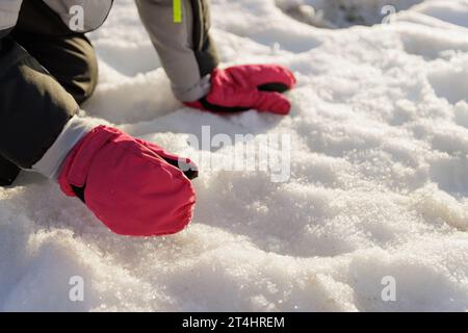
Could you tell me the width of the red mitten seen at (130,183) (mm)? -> Around 111 mm across.
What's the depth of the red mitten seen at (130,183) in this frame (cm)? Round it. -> 101 cm, roughly.
